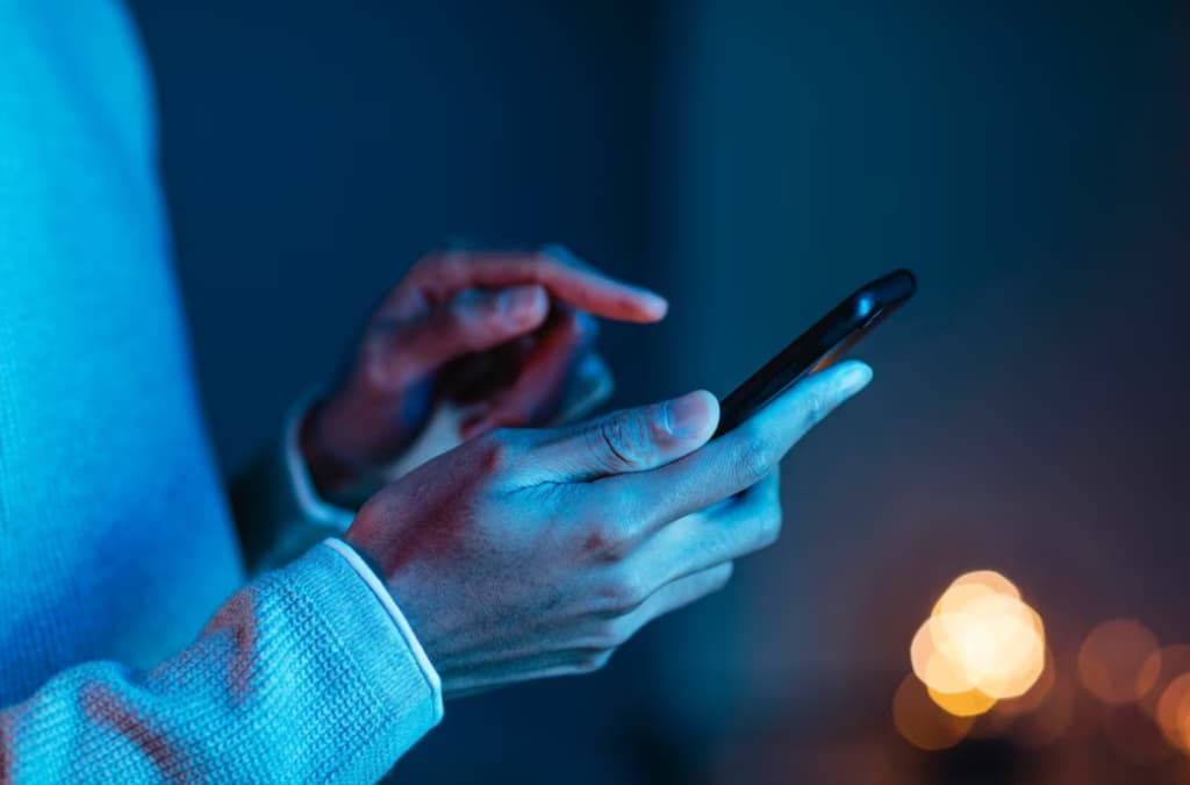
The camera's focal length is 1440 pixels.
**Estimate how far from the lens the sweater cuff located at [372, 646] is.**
The sweater cuff located at [372, 646] sits 46.9 cm from the camera.

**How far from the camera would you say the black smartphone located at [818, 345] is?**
The distance from the camera to the black smartphone located at [818, 345] is 50.9 cm.

